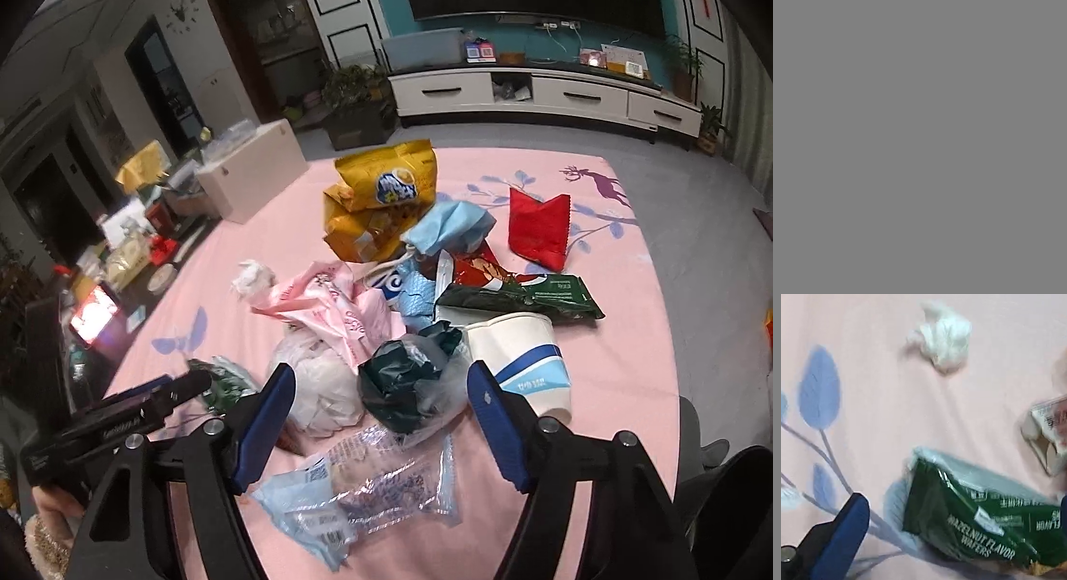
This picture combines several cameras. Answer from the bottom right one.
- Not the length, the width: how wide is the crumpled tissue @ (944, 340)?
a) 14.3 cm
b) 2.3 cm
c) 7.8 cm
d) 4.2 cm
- d) 4.2 cm
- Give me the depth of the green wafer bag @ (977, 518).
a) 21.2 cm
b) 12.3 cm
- b) 12.3 cm
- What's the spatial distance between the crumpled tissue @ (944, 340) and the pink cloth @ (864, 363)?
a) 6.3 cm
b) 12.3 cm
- a) 6.3 cm
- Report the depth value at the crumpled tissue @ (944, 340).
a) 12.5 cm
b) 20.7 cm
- b) 20.7 cm
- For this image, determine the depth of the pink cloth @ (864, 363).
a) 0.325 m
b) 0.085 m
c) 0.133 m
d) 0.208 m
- d) 0.208 m
